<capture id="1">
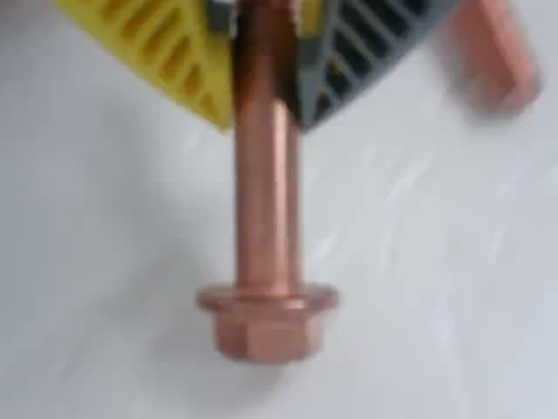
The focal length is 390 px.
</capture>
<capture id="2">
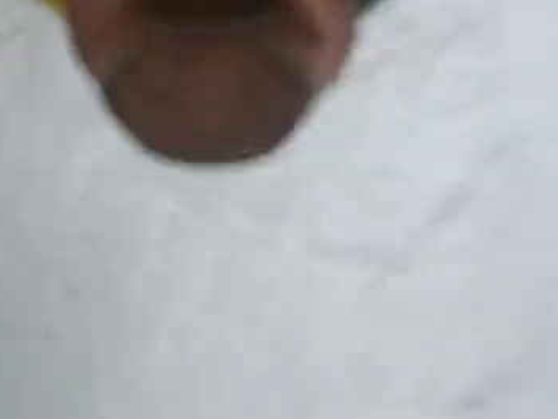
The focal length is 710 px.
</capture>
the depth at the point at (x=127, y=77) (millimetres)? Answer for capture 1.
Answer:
147
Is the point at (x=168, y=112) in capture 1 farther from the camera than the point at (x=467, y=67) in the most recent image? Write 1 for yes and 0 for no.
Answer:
0
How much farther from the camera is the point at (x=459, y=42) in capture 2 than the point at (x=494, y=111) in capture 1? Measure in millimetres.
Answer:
78
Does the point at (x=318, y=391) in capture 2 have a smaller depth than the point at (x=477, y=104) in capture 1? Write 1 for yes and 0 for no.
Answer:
0
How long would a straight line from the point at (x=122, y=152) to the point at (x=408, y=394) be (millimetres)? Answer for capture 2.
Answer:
128
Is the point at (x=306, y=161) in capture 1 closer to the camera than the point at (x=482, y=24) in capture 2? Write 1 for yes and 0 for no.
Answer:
1
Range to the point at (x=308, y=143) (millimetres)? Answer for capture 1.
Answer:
157
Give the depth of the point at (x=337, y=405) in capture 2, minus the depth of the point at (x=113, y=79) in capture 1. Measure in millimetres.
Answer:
100
